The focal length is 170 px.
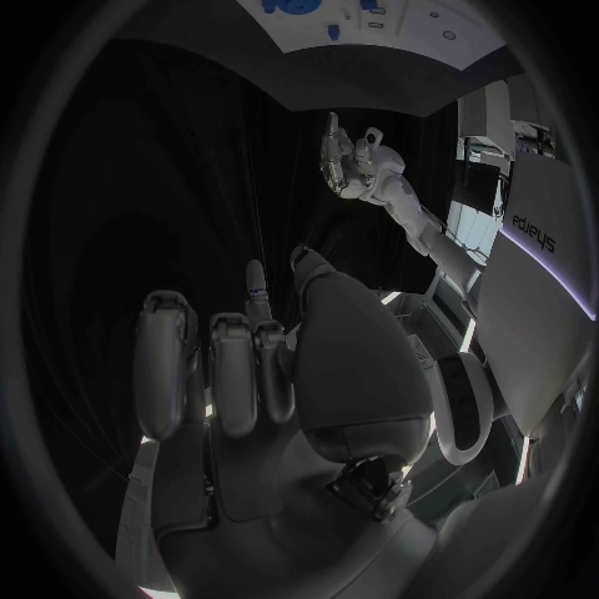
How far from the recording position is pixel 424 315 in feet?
9.42

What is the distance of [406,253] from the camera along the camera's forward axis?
122.0 centimetres
